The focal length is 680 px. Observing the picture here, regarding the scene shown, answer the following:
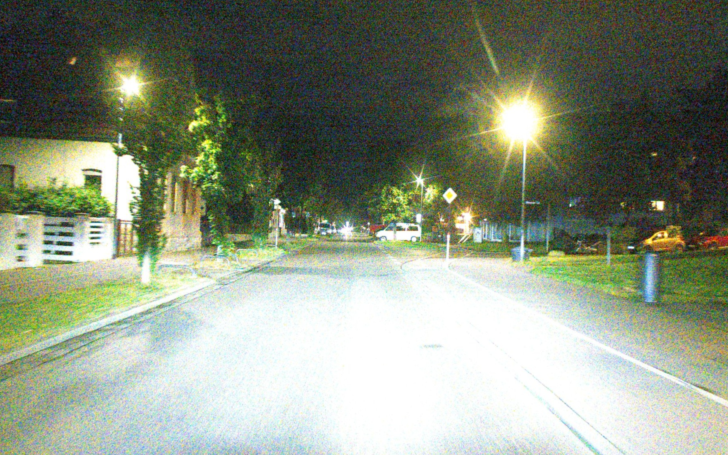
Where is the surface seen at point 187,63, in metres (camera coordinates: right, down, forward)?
(-4.11, -3.64, 15.82)

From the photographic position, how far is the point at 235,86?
2419 centimetres

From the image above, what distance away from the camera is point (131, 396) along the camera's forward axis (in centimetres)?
616

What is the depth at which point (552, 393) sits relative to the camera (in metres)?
6.27

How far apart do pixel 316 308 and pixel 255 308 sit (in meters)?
1.17

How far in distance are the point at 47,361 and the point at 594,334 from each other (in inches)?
290

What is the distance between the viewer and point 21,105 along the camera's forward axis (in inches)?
1148

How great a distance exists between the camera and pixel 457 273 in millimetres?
23231

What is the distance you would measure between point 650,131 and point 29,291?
45224 millimetres

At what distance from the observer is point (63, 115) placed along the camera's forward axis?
29.3 metres

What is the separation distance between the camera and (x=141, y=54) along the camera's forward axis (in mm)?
15027

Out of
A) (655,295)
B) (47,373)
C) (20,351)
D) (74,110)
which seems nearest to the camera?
(47,373)

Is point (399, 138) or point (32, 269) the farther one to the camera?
point (399, 138)

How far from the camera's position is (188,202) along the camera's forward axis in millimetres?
35398

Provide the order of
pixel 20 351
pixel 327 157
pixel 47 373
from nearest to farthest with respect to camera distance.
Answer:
pixel 47 373
pixel 20 351
pixel 327 157

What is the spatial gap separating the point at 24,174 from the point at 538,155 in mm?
33164

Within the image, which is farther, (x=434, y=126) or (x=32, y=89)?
(x=434, y=126)

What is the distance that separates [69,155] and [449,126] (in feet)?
141

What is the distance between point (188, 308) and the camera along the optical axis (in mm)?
12785

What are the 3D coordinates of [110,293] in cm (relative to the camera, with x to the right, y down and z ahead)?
(-513, 126, 1374)

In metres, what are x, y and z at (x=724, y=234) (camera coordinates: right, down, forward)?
(9.28, 0.17, 17.29)

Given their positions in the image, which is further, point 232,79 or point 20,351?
point 232,79

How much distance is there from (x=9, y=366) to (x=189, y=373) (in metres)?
2.04
